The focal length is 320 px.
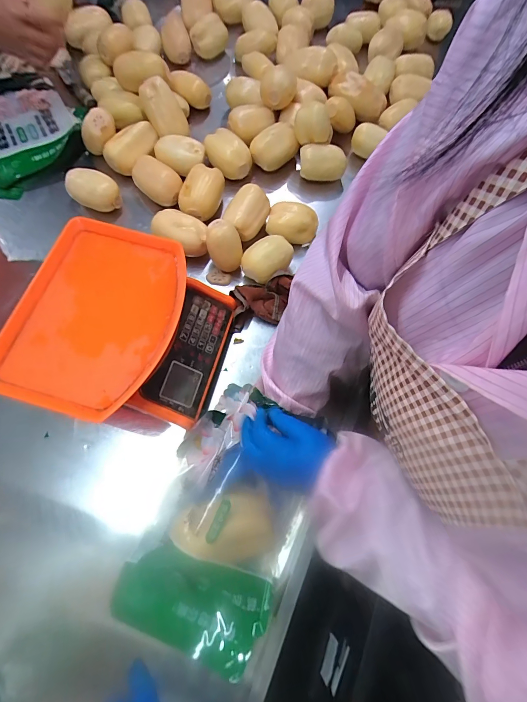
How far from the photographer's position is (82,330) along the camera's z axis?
46.7cm

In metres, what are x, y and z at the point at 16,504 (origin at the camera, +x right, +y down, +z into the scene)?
(-0.971, 0.605, 1.272)

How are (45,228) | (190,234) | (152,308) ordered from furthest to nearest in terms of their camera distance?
(45,228) > (190,234) > (152,308)

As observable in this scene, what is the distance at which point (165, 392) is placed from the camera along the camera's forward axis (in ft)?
1.591

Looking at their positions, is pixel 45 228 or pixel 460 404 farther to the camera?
pixel 45 228

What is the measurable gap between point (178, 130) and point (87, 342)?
0.552 m

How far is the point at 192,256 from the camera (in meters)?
0.620

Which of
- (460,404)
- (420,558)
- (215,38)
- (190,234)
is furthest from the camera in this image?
(215,38)

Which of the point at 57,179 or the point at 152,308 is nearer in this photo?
the point at 152,308

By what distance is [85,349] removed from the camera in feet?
1.503

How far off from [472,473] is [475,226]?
16.0cm

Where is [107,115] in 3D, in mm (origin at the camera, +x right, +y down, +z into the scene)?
(-305, -462, 636)

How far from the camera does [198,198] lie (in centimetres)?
62.7

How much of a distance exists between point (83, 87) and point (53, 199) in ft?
0.963

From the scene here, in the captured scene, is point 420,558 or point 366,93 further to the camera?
point 366,93

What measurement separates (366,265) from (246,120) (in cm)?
54.4

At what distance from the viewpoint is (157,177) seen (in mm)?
637

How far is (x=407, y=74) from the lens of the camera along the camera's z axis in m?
0.729

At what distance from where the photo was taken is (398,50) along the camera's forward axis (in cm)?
77.5

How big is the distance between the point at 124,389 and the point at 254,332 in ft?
0.820

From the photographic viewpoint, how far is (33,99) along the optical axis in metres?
0.714

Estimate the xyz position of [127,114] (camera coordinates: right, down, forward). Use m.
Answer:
(-0.287, -0.500, 0.686)

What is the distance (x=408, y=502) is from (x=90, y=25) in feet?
3.767
